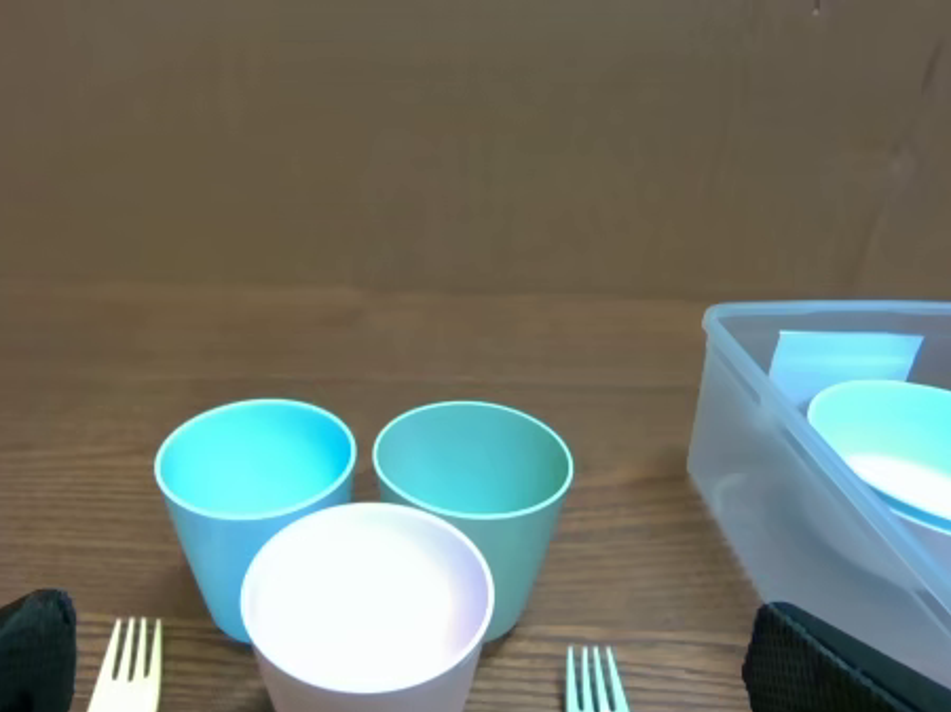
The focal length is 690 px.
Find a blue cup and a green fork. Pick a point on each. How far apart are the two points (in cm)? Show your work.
Blue cup: pixel (256, 461), depth ≈ 30.3 cm
Green fork: pixel (590, 694), depth ≈ 27.0 cm
Difference in the image plane ≈ 16.5 cm
Depth difference = 30.3 − 27.0 = 3.3 cm
Distance = √(difference in the image plane² + depth difference²) = √(16.5² + 3.3²) = 16.8 cm
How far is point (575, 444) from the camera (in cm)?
41.9
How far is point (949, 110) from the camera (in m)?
0.530
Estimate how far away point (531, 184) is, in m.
0.565
